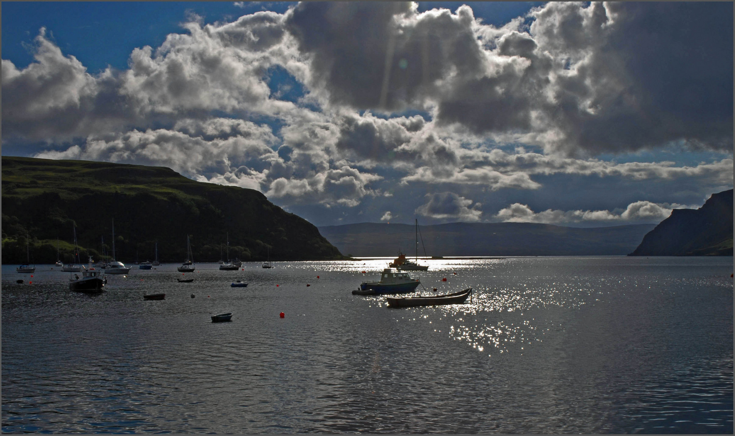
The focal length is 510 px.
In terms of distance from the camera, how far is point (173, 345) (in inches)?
1847

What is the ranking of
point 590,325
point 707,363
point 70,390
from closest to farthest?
point 70,390
point 707,363
point 590,325

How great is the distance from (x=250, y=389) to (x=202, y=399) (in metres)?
3.13

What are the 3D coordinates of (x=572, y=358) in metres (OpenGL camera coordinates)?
(16.55, -11.32, -40.91)

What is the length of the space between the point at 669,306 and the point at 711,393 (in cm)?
5612

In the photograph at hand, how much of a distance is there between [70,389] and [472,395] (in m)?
25.4

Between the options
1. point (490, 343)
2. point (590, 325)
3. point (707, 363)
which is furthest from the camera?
point (590, 325)

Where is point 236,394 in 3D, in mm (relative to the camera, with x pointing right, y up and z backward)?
(-8090, -10832, -31156)

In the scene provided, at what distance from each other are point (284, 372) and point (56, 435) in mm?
14906

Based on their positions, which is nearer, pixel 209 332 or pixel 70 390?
pixel 70 390

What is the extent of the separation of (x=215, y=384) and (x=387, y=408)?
12.3 m

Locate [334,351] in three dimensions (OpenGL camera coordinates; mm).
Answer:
(-2923, -11640, -44219)

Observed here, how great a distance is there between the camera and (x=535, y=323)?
2403 inches

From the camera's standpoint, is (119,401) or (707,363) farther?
(707,363)

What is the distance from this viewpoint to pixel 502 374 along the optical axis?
35.7m

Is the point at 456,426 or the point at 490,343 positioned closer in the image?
the point at 456,426

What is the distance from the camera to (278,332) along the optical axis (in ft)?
181

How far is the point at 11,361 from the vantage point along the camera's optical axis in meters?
40.4

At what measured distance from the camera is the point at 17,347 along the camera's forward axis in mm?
45719

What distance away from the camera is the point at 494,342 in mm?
47844

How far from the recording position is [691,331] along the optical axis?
54094 mm

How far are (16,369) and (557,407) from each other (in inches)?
1498

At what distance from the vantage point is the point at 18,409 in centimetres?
2862
